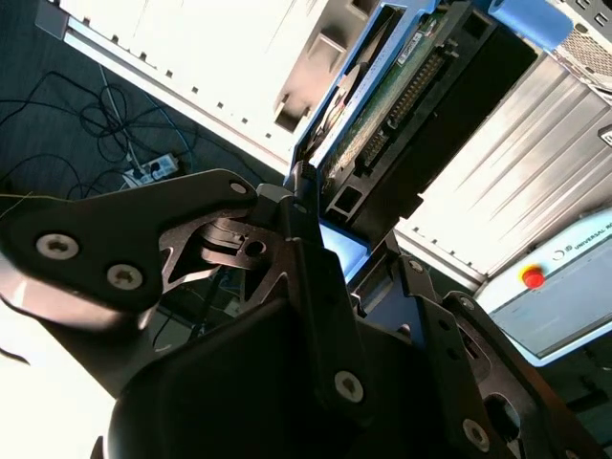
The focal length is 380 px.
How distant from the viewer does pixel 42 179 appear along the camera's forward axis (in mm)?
1550

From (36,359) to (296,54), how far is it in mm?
498

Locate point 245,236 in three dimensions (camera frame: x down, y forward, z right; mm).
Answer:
(3, 108, -17)

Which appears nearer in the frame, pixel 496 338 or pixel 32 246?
pixel 32 246

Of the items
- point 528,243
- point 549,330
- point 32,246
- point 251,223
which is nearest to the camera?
point 32,246

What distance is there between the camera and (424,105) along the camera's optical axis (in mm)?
117

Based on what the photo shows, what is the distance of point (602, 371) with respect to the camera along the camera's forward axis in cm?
190.7

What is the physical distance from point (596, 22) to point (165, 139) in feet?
4.554

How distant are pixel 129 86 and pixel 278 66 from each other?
1.082 m

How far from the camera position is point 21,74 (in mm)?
1349

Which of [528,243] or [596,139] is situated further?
[528,243]

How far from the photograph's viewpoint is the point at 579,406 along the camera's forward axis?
2.013 meters

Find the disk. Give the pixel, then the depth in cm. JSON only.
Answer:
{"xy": [402, 106], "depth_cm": 11.9}

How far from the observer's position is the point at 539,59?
477 mm

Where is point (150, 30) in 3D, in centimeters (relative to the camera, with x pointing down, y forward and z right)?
(-26.0, 49.2, -20.2)

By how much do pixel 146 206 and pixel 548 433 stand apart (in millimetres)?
108

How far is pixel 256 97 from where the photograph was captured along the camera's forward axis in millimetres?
527

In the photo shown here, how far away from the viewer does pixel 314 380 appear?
0.067 meters
